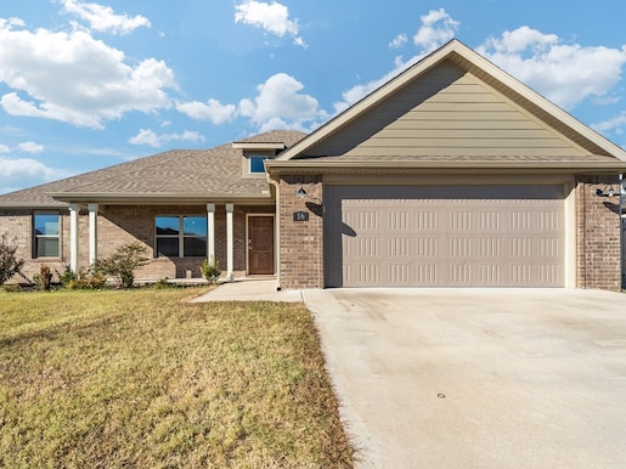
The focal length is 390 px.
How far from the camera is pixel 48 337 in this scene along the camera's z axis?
16.9 ft

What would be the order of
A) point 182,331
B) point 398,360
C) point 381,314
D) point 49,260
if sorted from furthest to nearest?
point 49,260
point 381,314
point 182,331
point 398,360

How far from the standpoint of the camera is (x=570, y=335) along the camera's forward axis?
204 inches

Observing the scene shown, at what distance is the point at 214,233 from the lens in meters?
13.0

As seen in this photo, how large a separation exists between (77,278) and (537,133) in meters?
12.7

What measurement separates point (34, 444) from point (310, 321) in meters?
3.60

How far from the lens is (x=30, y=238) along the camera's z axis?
43.2 feet

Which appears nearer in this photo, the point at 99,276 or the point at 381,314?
the point at 381,314

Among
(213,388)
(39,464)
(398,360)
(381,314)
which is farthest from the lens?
(381,314)

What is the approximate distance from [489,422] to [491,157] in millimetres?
7578

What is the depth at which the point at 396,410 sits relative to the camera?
3.11 metres

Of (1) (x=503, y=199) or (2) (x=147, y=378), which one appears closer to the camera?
(2) (x=147, y=378)

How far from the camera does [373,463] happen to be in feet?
7.95

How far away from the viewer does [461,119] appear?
30.7 ft

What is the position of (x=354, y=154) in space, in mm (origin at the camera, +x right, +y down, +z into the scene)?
(940, -1829, 9077)

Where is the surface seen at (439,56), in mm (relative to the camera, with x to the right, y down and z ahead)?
(2900, -4100, 9148)

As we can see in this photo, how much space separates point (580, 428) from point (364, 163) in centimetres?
658

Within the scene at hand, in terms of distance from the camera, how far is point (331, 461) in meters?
2.41

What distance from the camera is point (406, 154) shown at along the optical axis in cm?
918

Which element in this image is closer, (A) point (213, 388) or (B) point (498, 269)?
(A) point (213, 388)

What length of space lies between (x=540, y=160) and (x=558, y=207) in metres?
1.21

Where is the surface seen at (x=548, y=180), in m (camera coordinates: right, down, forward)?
(5.38, -1.24, 9.19)

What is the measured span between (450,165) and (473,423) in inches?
269
